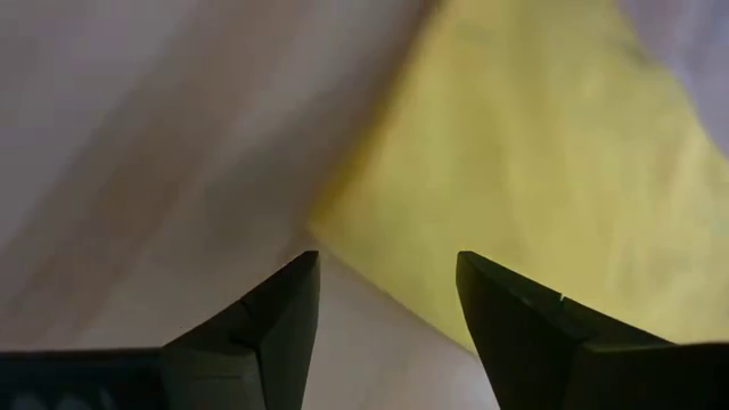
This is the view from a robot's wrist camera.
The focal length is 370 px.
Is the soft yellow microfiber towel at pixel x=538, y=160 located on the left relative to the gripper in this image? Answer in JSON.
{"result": false}

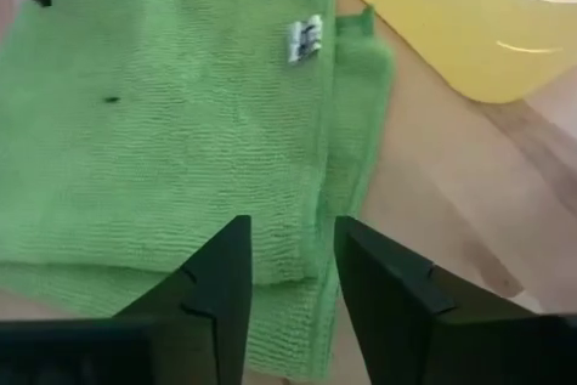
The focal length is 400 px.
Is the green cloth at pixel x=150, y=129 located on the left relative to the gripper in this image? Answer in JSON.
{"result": true}

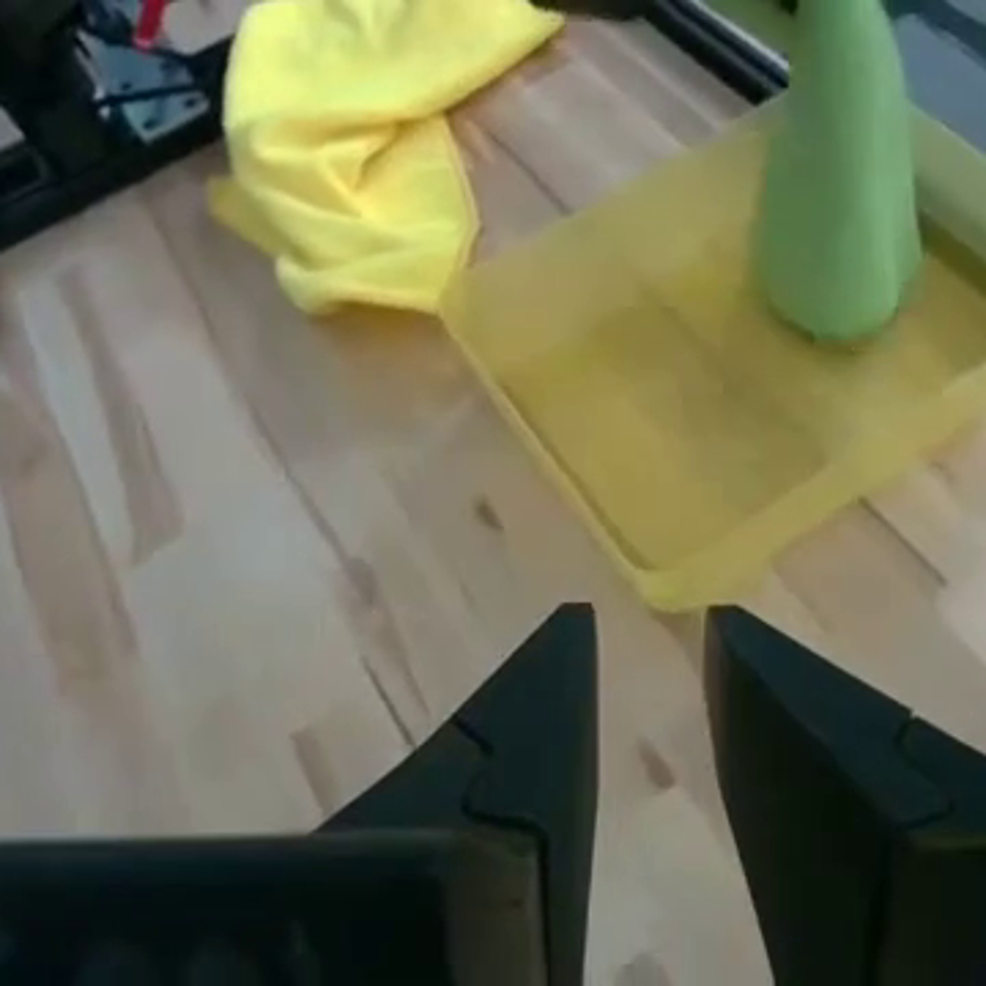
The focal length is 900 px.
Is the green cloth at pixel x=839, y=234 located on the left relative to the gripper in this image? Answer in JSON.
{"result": false}

